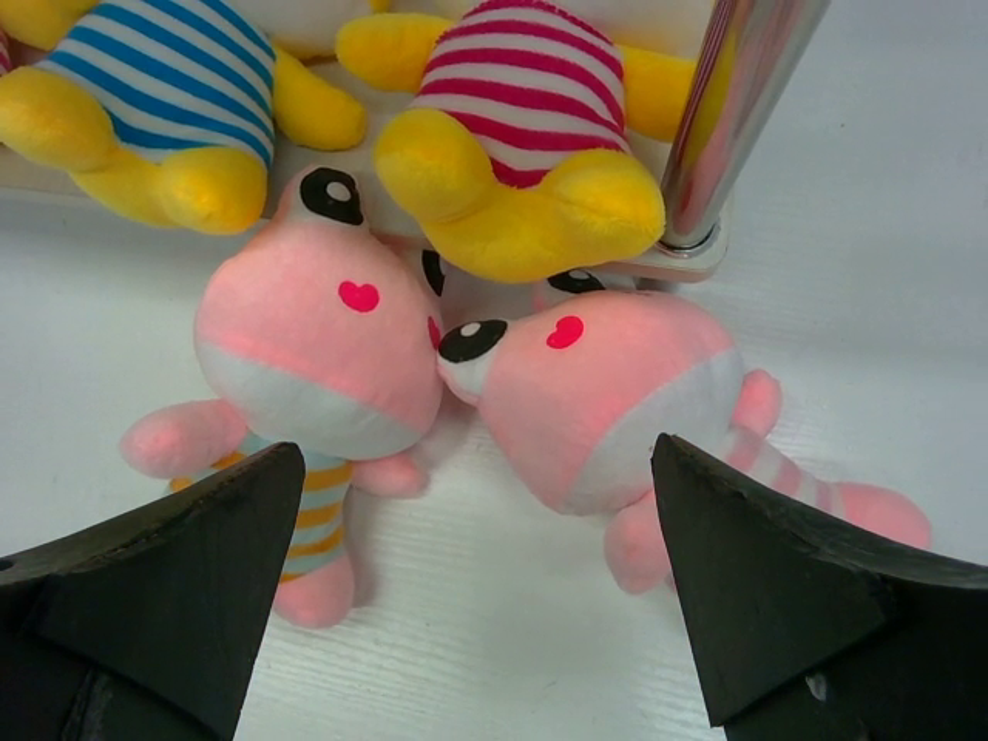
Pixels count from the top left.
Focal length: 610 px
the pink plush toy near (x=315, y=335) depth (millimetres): 222
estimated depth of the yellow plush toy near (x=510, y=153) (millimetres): 197
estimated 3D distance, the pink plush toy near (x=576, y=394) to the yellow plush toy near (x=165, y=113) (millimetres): 180
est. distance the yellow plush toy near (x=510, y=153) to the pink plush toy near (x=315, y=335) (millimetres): 94
